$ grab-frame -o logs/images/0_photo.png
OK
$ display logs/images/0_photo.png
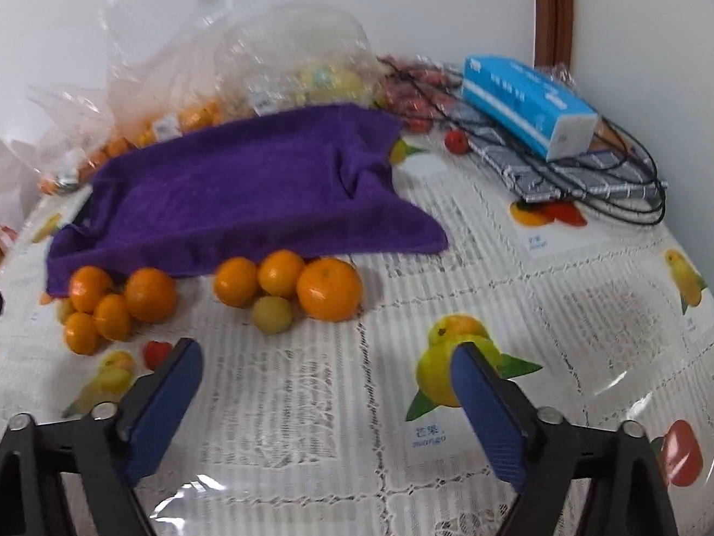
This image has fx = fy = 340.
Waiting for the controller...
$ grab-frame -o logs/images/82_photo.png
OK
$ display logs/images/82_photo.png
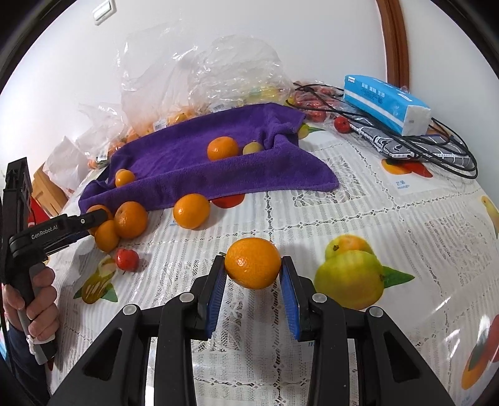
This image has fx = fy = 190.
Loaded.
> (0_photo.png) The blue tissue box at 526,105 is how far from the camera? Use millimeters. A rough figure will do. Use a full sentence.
The range from the camera to the blue tissue box at 526,105 is 274 mm.
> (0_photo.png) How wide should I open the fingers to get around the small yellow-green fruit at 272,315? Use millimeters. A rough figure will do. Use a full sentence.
From the image, the width of the small yellow-green fruit at 272,315 is estimated at 28 mm.
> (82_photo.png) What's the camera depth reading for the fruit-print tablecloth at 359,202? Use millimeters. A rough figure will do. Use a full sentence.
From where the picture was taken, the fruit-print tablecloth at 359,202 is about 161 mm away.
